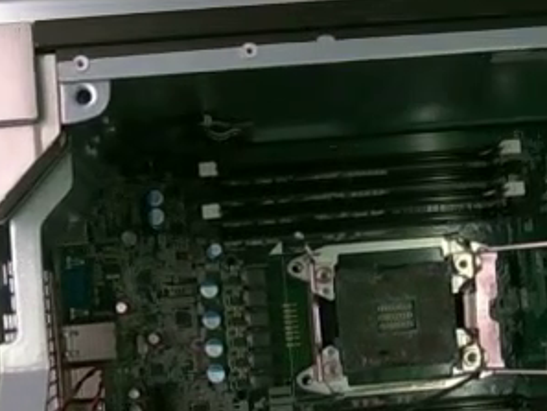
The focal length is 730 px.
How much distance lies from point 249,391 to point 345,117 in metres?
0.139

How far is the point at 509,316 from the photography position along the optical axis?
378 millimetres

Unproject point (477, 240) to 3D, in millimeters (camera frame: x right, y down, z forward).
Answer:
(102, 18, 380)

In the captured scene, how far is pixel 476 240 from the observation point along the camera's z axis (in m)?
0.379

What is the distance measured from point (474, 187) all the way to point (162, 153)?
156 millimetres

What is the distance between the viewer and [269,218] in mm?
367

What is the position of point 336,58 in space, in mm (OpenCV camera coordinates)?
(18, -43, 227)

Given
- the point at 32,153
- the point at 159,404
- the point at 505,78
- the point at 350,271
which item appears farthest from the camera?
the point at 350,271

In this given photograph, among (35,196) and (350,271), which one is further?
(350,271)

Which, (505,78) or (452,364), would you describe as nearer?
(505,78)

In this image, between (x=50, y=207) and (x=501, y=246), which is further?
(x=501, y=246)

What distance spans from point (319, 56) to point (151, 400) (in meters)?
0.199

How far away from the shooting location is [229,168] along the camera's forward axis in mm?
366

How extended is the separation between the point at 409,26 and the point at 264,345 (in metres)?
0.180

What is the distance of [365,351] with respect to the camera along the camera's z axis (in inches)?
14.29

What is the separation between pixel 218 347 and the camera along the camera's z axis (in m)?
0.349

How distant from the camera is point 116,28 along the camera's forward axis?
0.217 metres

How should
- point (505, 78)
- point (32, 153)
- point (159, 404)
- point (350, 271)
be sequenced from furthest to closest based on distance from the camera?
1. point (350, 271)
2. point (159, 404)
3. point (505, 78)
4. point (32, 153)

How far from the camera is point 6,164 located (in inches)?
8.30

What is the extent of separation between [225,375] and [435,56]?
7.44 inches

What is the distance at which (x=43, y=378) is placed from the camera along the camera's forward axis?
0.695ft

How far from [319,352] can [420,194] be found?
3.70 inches

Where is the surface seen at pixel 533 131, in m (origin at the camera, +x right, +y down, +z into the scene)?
(0.131, -0.036, 0.393)
